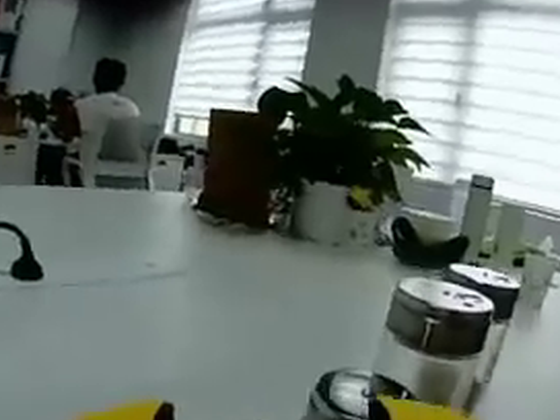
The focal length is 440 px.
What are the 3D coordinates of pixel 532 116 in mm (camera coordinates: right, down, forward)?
(1355, -504, 2007)

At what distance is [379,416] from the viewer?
9.6 cm

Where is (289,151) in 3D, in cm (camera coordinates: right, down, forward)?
(2.0, -12.6, 92.6)

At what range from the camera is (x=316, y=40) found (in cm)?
295.1

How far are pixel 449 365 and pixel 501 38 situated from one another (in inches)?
98.28

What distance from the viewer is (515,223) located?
966 mm

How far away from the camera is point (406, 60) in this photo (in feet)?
8.303

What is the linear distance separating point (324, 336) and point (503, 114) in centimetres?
217.1

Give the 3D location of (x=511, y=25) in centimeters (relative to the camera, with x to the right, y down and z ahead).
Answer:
(132.4, -105.3, 205.9)

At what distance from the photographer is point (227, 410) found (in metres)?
0.266

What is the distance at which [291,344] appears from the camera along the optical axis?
1.282 ft

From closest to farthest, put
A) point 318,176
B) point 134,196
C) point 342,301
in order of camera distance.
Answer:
point 342,301 < point 318,176 < point 134,196

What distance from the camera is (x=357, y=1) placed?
8.936 feet

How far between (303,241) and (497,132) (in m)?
1.767

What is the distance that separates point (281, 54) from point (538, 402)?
129.65 inches

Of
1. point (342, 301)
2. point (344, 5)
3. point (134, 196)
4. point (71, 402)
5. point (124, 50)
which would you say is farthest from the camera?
point (124, 50)

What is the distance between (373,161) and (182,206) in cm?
46.9

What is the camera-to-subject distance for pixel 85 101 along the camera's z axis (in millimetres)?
2495

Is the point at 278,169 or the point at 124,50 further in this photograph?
the point at 124,50

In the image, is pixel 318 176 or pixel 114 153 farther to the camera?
pixel 114 153

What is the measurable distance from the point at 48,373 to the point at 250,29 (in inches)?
144.94

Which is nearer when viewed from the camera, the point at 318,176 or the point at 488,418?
the point at 488,418

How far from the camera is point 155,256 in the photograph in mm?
586
